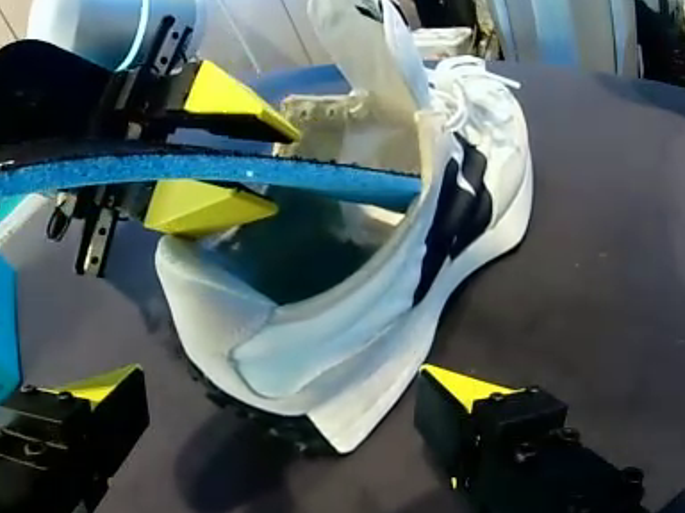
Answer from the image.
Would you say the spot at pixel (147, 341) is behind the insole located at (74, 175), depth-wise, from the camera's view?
Yes
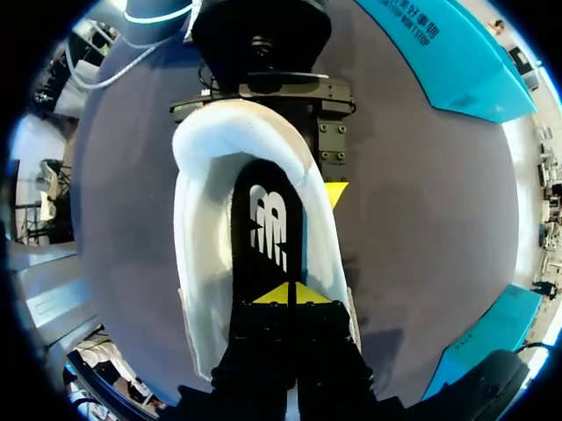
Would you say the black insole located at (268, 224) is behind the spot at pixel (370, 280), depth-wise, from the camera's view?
No
